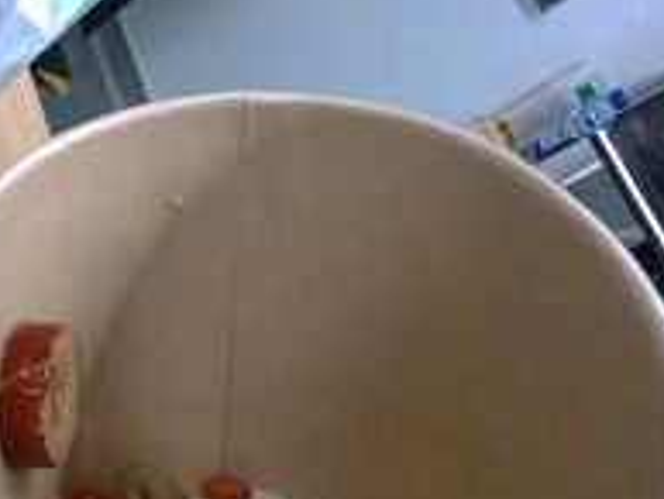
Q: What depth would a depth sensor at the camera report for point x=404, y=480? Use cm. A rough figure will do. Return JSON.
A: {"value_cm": 13}
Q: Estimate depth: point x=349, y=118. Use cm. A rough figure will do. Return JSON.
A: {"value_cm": 10}
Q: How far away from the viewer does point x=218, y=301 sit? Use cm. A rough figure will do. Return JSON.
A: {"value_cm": 12}
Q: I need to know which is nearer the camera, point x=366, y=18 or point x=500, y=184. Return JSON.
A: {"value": "point x=500, y=184"}
